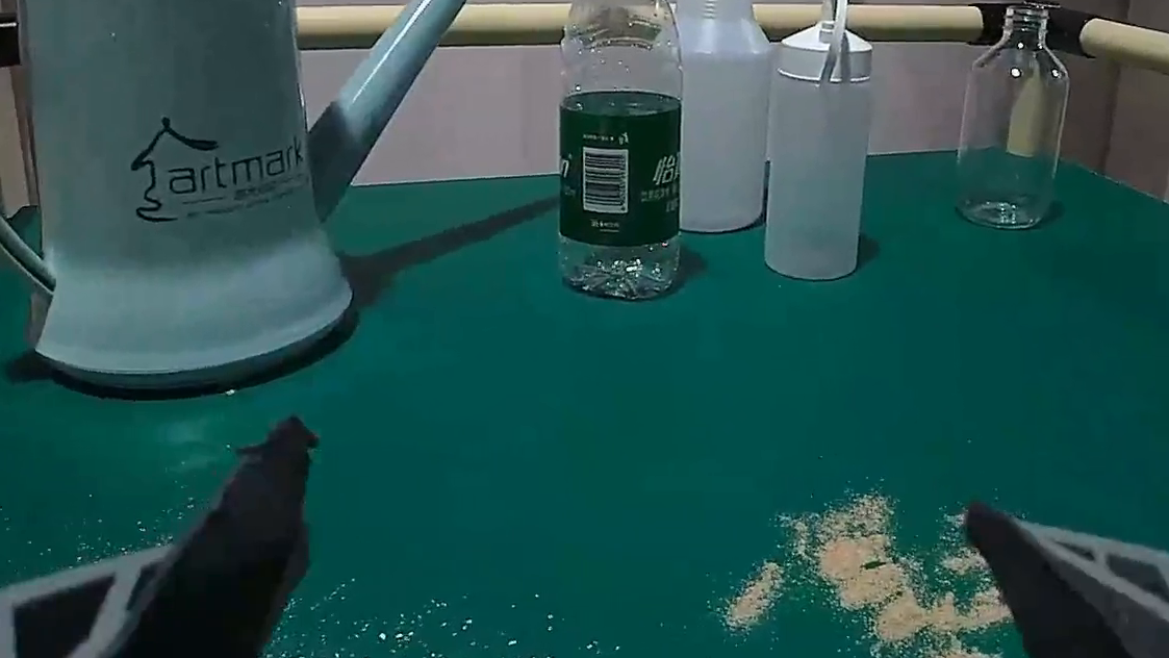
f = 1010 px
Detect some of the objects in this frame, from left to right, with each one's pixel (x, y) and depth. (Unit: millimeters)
plastic bottle green label: [619, 150]; 484 mm
clear glass bottle: [1016, 95]; 621 mm

